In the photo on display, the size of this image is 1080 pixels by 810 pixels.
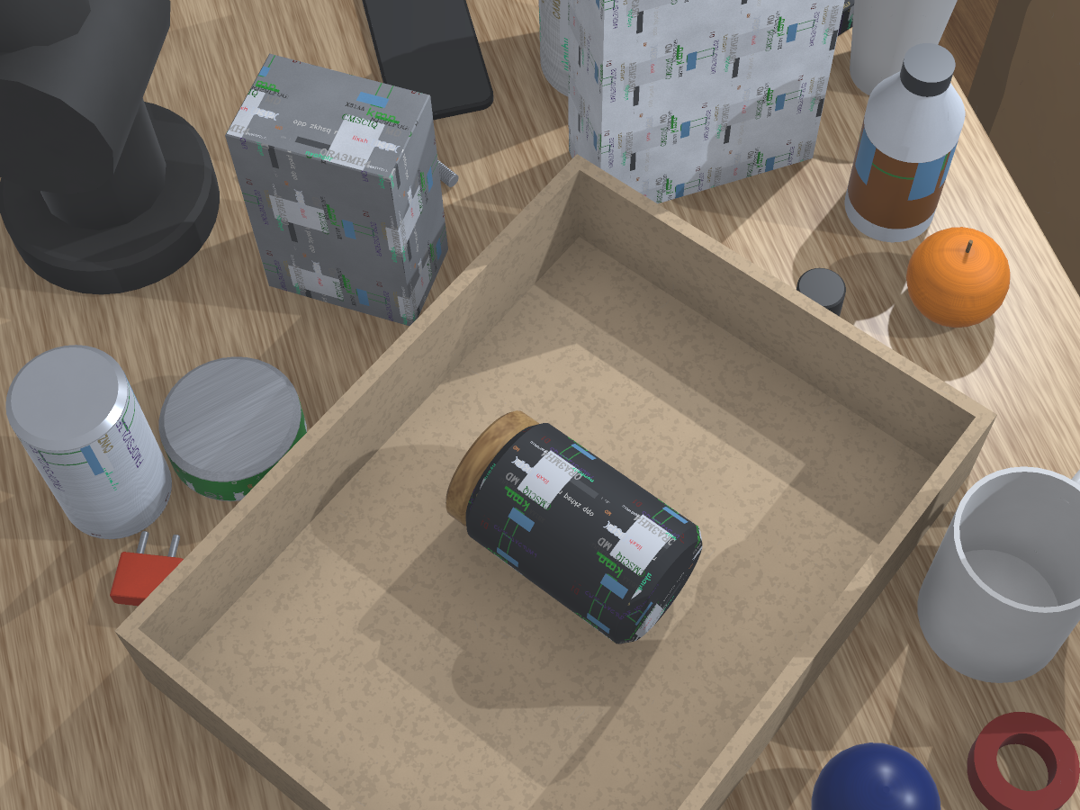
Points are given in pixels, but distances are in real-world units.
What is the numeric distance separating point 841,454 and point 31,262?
0.528m

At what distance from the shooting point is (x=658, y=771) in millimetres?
914

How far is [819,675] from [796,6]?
0.388 metres

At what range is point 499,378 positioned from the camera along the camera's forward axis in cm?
103.7

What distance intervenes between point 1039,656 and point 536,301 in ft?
1.235

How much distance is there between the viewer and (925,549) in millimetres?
979

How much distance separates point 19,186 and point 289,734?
0.409m

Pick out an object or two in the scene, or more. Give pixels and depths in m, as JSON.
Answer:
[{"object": "can", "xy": [229, 425], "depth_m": 0.988}, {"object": "jar", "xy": [573, 526], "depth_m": 0.902}]

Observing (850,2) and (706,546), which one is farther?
(850,2)

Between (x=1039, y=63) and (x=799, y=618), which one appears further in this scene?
(x=1039, y=63)

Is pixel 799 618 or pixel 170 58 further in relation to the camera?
pixel 170 58

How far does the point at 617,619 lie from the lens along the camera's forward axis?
89.7 centimetres

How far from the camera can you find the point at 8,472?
1015 mm

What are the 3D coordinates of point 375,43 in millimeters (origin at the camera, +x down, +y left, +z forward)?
(-253, 115, 1165)

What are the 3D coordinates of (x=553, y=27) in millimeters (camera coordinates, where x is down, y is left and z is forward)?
(-248, -9, 1092)

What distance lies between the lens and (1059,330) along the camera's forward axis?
1050 millimetres

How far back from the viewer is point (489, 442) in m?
0.929

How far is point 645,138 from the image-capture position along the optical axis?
1036mm
